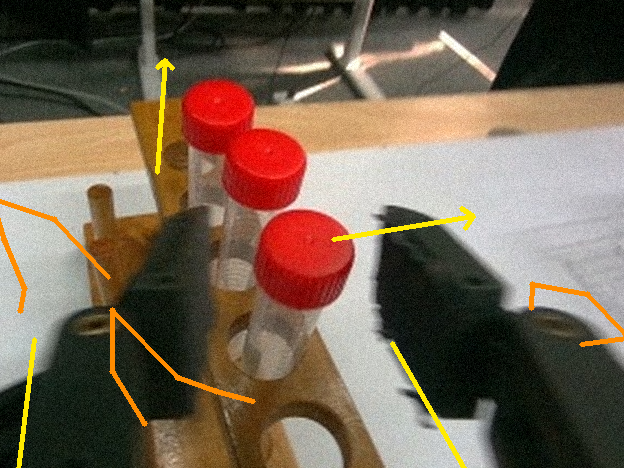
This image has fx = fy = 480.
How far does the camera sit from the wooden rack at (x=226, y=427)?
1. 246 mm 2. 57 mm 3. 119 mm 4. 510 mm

3

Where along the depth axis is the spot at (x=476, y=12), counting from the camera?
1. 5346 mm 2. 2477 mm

2

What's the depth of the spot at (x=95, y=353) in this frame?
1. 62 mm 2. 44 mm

1

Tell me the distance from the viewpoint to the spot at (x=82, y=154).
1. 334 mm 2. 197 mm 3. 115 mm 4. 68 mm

1

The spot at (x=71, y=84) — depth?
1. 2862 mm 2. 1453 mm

2

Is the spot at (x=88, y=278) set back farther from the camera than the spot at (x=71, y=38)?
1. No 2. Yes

1

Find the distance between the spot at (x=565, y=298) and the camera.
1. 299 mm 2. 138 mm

1

